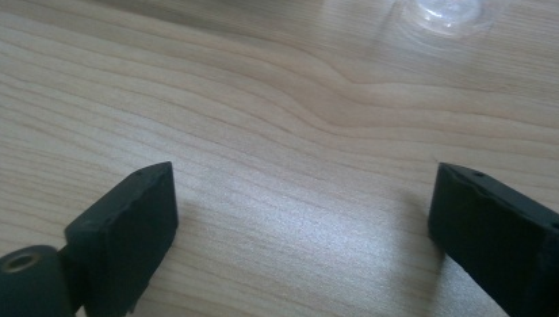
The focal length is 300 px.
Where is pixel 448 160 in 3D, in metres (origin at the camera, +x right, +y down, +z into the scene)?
(0.065, 0.001, 0.112)

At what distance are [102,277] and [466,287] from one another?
0.101 metres

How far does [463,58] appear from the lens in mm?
137

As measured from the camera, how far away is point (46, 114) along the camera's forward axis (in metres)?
0.122

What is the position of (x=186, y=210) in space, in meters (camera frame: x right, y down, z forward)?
(-0.033, 0.018, 0.103)

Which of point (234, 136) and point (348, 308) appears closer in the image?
point (348, 308)

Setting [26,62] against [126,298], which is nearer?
[126,298]

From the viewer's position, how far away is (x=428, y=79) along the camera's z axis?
0.431 feet

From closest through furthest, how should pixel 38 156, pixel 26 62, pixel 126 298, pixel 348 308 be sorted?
pixel 126 298 < pixel 348 308 < pixel 38 156 < pixel 26 62

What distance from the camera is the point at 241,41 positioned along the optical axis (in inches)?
5.59

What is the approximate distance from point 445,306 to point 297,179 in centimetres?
6.1

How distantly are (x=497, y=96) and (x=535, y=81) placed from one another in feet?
0.069

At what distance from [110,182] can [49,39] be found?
91 millimetres

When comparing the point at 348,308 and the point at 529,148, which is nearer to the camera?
the point at 348,308

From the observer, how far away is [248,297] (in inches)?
3.55

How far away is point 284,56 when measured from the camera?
13.8cm

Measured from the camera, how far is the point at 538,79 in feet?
0.430

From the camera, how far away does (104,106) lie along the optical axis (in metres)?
0.124

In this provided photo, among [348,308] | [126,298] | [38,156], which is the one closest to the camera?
[126,298]

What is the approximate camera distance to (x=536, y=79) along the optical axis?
0.430 feet

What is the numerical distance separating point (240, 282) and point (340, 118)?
0.239 feet

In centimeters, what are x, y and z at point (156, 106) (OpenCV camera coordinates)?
(-5.2, -2.2, 12.4)

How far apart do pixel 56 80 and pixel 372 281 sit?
154 mm
